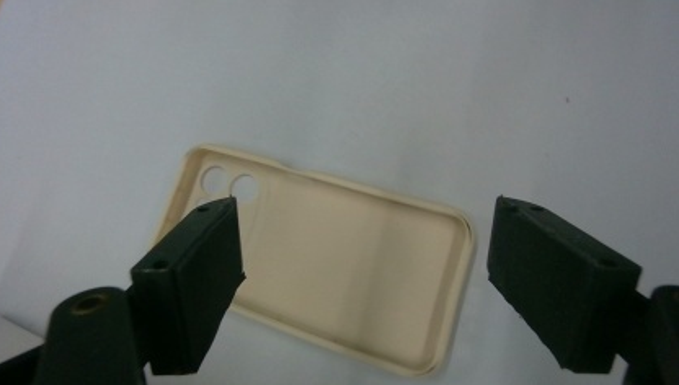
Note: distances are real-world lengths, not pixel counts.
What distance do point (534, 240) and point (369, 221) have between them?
4.39 inches

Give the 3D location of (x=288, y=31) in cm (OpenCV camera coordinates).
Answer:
(-3.4, -10.5, 23.1)

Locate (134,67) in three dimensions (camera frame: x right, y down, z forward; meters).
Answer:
(-0.148, -0.090, 0.254)

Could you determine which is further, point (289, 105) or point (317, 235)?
point (289, 105)

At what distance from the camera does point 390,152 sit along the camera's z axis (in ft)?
0.645

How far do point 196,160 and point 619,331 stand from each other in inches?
8.39

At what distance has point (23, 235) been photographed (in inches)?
9.46

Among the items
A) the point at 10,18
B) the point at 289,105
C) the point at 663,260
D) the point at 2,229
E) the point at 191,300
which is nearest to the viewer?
the point at 191,300

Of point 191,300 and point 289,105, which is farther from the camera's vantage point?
point 289,105

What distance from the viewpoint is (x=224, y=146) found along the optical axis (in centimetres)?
22.2

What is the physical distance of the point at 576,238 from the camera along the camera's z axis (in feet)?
0.242

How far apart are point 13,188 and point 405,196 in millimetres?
278

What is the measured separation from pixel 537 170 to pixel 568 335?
127mm

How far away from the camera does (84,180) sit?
0.788 feet

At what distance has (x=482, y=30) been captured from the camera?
201mm

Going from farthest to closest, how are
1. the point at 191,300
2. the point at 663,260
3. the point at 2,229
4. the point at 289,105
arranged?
1. the point at 2,229
2. the point at 289,105
3. the point at 663,260
4. the point at 191,300

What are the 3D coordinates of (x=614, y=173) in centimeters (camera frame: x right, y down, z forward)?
(13.2, -0.9, 17.0)

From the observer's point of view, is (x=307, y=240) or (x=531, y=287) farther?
(x=307, y=240)

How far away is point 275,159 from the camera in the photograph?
212 millimetres

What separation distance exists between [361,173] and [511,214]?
11.2 centimetres

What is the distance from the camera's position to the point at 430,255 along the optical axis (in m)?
0.178

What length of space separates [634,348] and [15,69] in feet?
1.323

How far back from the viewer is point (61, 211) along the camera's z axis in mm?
238
